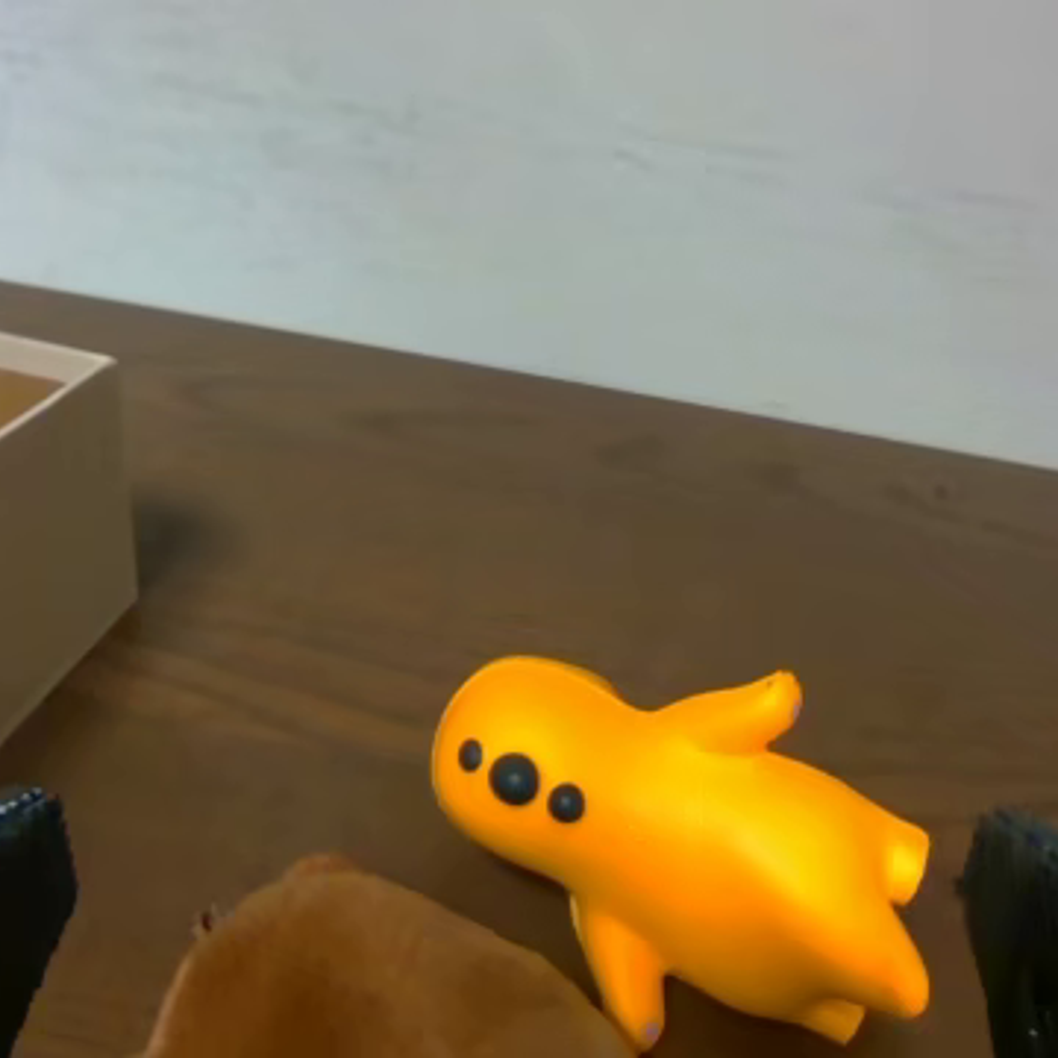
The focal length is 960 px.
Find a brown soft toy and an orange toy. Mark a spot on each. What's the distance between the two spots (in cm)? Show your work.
Brown soft toy: pixel (345, 971), depth ≈ 19.4 cm
Orange toy: pixel (730, 862), depth ≈ 23.5 cm
Difference in the image plane ≈ 8.9 cm
Depth difference = 23.5 − 19.4 = 4.1 cm
Straight-line distance = √(difference in the image plane² + depth difference²) = √(8.9² + 4.1²) = 9.8 cm
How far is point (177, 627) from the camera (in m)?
0.371
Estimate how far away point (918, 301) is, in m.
0.563
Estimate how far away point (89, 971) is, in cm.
25.3
